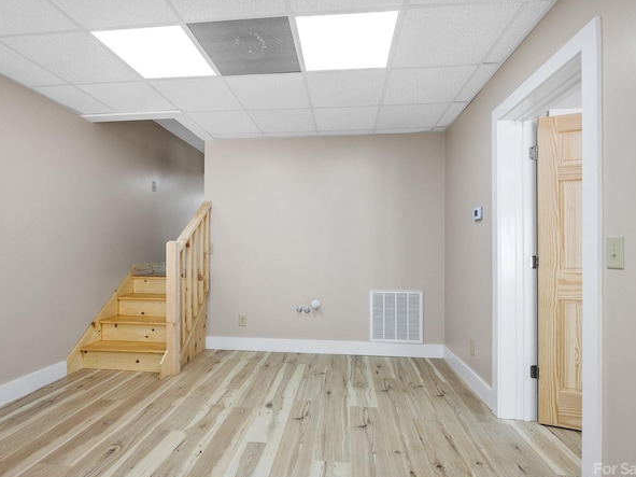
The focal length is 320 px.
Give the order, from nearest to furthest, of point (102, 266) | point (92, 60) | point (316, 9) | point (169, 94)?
point (316, 9)
point (92, 60)
point (169, 94)
point (102, 266)

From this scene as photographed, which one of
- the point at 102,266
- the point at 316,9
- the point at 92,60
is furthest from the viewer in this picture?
the point at 102,266

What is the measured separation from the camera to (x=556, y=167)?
202 centimetres

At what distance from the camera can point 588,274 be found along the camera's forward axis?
1337mm

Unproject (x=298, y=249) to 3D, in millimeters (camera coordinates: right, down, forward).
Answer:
(-216, 121, 3466)

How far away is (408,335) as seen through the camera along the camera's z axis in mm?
3334

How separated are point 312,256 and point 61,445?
7.93 feet

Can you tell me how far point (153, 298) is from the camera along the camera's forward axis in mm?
3236

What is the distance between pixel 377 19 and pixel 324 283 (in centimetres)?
240

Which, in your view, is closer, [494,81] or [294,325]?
[494,81]

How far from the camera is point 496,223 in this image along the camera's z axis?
84.1 inches

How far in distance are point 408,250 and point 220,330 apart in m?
2.24

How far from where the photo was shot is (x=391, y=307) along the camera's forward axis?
3.37 meters

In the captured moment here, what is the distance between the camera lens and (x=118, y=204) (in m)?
3.35

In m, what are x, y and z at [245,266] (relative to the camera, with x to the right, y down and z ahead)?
(-0.81, 0.31, 3.50)

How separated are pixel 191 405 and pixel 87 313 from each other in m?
1.55

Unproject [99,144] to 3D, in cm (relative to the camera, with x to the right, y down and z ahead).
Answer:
(-216, -92, 307)

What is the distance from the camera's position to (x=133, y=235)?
361 centimetres

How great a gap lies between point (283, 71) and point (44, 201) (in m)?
2.17

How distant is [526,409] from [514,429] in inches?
7.6

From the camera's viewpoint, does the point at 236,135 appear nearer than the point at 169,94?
No

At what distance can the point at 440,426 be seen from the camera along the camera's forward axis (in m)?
1.97

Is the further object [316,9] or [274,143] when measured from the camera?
[274,143]
